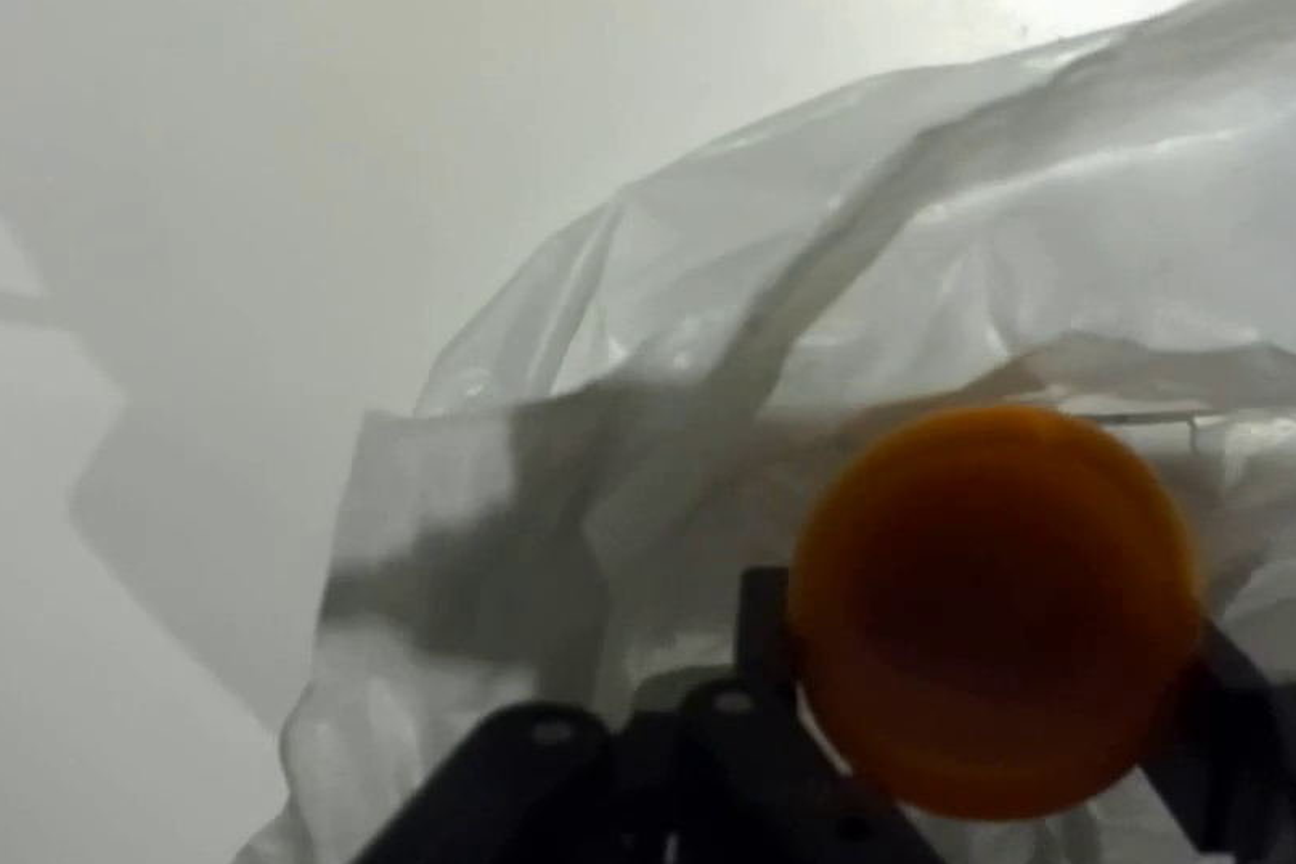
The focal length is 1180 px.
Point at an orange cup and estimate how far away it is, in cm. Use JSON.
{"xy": [990, 574], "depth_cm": 14.8}
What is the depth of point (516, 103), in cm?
20.3
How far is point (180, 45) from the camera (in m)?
0.217
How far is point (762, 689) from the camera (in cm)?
12.7
